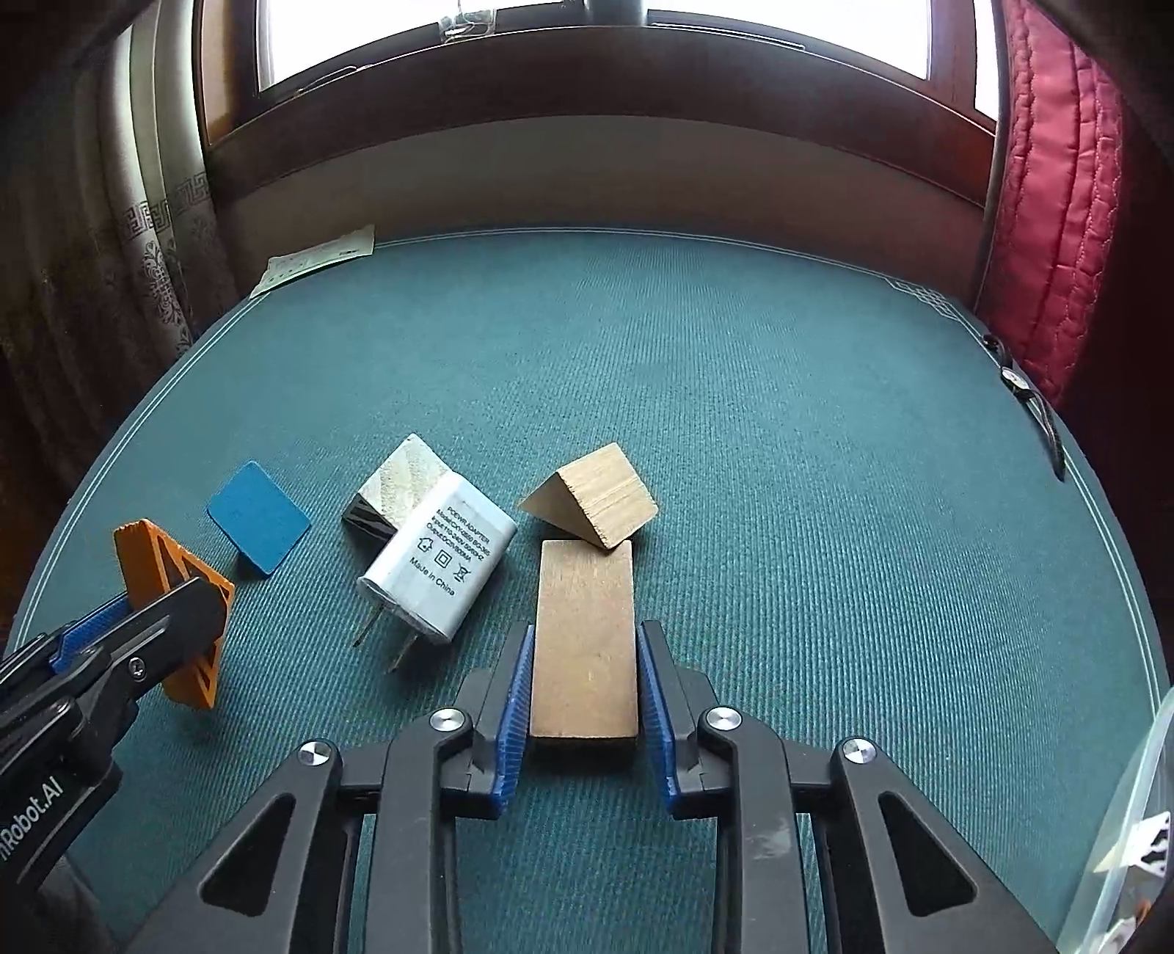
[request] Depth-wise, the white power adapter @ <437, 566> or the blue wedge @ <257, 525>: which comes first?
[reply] white power adapter
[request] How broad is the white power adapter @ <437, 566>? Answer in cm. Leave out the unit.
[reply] 2.9
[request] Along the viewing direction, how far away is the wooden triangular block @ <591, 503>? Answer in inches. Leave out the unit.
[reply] 5.2
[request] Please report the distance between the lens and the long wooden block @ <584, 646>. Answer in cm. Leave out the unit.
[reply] 11.3
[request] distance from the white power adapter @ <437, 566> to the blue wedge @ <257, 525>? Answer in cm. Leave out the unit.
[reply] 9.0
